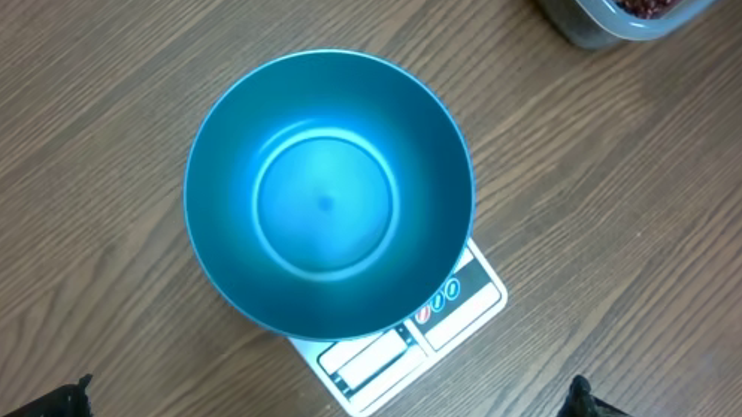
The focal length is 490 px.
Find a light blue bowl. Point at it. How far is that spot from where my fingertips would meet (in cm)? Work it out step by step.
Where the fingertips would meet: pixel (326, 413), depth ≈ 9.5 cm
Light blue bowl: pixel (332, 186), depth ≈ 34.3 cm
Ahead = object depth - fingertip depth = 34.3 - 9.5 = 24.8 cm
Right of the fingertips ≈ 0.1 cm
Down from the fingertips ≈ -7.3 cm
Distance = sqrt(ahead^2 + right^2 + down^2) = sqrt(24.8^2 + 0.1^2 + (-7.3)^2) = 25.9 cm
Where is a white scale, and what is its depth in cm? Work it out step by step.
Location: (368, 366)
Opposite edges: (322, 381), (501, 281)
Size in the image = sqrt((501 - 322)^2 + (381 - 281)^2) = 205 px
Actual size ≈ 15.5 cm
Depth = focal length * actual size / size in the image = 490 * 15.5 / 205 = 37.0 cm
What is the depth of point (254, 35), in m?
0.379
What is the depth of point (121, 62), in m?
0.372
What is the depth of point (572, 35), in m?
0.373
